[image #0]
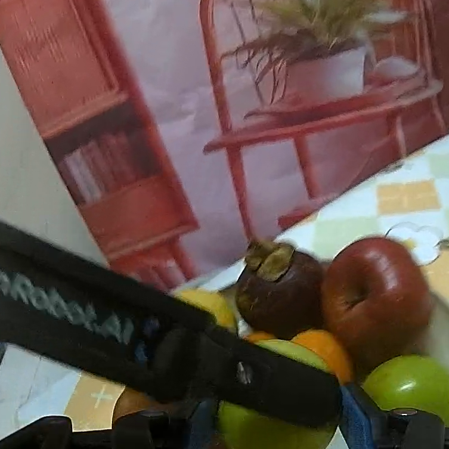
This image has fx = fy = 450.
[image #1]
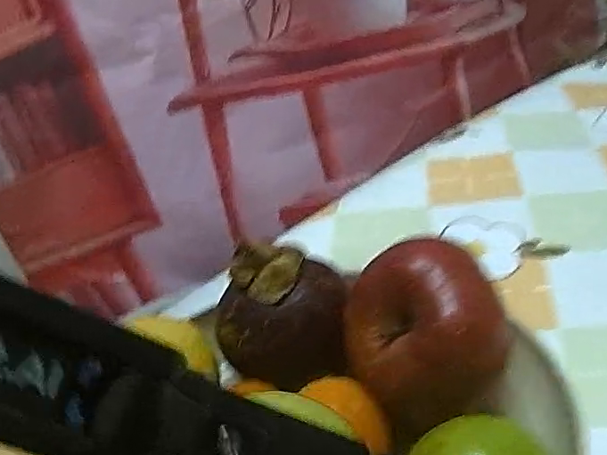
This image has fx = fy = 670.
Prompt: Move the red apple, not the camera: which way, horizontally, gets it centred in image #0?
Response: Left

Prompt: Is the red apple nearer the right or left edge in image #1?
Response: Right

